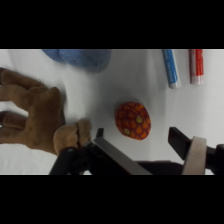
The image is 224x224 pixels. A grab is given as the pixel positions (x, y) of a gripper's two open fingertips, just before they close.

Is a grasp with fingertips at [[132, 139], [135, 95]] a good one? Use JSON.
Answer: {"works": true}

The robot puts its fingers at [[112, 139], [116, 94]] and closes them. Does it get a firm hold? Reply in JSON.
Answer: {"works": false, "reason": "slips"}

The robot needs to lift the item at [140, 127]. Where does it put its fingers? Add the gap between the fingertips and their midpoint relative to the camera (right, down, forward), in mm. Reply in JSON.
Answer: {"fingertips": [[112, 130], [151, 107]], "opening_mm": 83, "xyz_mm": [36, 10, 226]}

